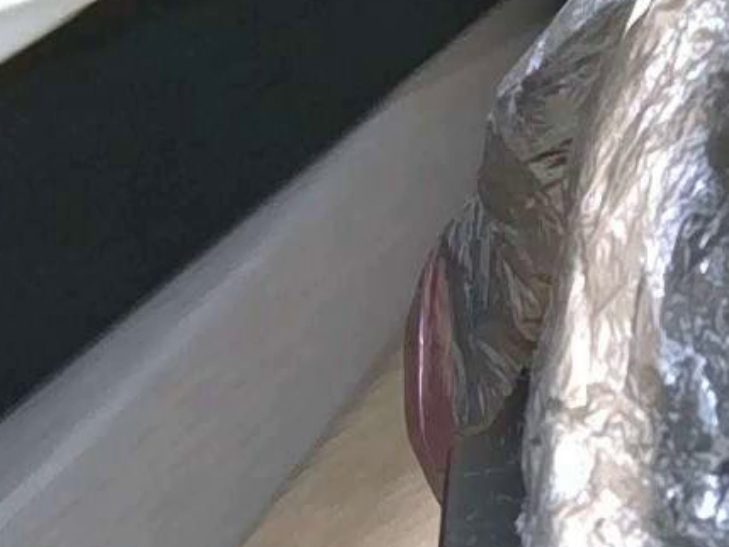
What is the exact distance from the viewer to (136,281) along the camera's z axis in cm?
40.1

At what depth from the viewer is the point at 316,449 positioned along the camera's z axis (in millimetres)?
512

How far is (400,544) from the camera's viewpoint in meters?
0.458

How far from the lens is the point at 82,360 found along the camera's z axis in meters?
0.384
